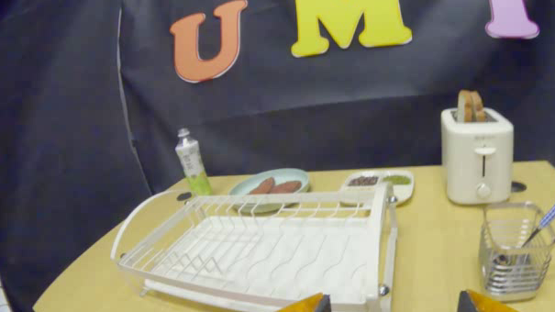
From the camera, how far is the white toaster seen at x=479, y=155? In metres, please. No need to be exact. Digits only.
0.41
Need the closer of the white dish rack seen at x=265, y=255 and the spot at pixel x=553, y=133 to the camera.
white dish rack seen at x=265, y=255
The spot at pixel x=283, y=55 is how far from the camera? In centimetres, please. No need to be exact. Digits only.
87
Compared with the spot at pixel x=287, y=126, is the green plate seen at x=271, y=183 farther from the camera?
No.
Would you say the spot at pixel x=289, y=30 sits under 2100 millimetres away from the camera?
Yes.
